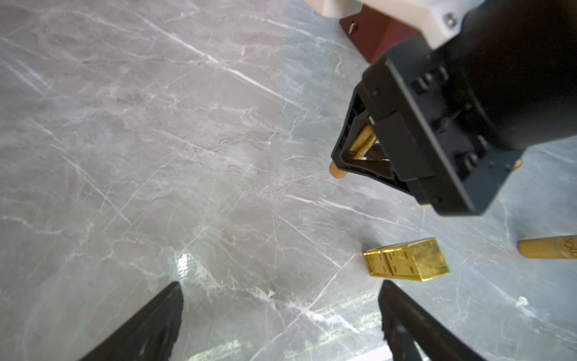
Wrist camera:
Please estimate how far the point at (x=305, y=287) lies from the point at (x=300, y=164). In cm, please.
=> 12
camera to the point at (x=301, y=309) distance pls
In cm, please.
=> 19
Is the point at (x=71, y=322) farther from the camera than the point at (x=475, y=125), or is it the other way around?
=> point at (x=71, y=322)
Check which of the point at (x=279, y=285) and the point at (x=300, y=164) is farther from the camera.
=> point at (x=300, y=164)
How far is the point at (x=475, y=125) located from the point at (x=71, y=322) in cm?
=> 31
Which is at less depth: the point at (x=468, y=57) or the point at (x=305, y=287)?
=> point at (x=468, y=57)
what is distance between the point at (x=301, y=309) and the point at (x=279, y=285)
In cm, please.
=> 3
